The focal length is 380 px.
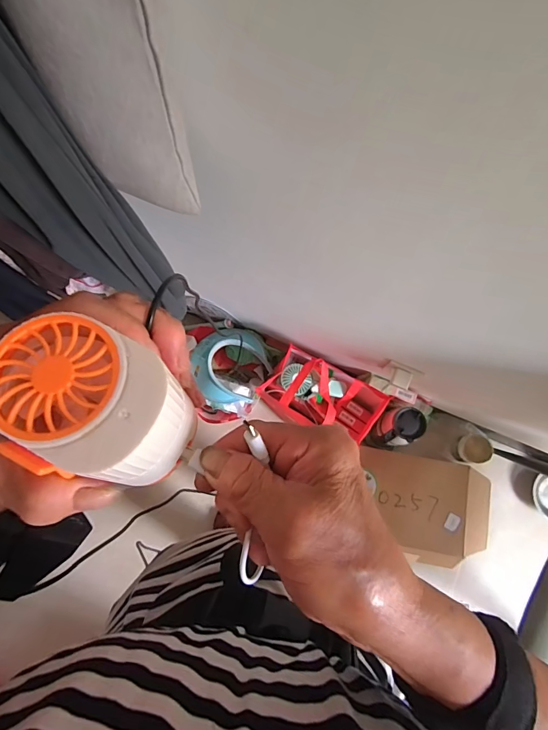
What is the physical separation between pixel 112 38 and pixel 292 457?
1.095 feet

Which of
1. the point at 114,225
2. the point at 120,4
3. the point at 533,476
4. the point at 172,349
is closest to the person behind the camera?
the point at 172,349

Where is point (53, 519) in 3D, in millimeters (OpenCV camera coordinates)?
(-86, 60, 150)

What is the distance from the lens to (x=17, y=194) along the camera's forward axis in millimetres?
368

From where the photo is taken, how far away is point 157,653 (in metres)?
0.209

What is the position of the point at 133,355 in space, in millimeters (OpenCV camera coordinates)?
(-52, -4, 142)

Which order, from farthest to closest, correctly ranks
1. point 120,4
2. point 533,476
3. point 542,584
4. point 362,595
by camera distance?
point 533,476
point 542,584
point 120,4
point 362,595

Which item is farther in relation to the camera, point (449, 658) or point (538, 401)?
point (538, 401)

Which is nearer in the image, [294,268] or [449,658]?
[449,658]

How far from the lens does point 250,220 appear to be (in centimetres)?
84.2

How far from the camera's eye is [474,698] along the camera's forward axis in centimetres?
16.1

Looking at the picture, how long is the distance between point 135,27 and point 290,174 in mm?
546

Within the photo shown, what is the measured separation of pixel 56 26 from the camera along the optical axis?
0.269 metres

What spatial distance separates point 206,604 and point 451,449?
1.103m

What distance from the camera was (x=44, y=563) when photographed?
0.234m

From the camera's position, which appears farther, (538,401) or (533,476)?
(533,476)

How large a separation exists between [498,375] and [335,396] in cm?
49.7

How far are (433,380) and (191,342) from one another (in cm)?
78.2

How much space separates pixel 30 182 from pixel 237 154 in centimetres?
45.5

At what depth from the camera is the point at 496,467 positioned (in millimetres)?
1274

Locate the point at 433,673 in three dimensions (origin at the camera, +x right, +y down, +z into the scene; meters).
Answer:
(0.066, 0.128, 0.159)

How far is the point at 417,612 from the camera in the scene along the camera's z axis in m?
0.156

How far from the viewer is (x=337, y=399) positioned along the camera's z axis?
1062 mm
